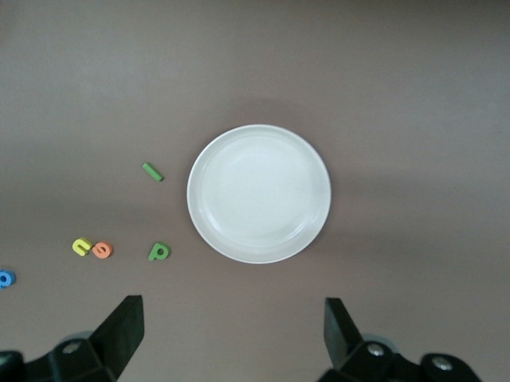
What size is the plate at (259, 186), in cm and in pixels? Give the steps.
Actual size ≈ 19.7 cm
Edge pixels: (187, 193), (330, 193)
Size in the image = 330 − 187 = 143 px
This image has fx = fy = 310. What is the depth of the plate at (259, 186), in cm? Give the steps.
Depth = focal length × actual size / size in the image = 310 × 19.7 / 143 = 42.7 cm
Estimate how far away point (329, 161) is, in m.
0.44
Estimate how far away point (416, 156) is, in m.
0.43
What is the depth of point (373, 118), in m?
0.42
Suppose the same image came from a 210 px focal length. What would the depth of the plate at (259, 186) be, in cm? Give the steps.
Depth = focal length × actual size / size in the image = 210 × 19.7 / 143 = 28.9 cm
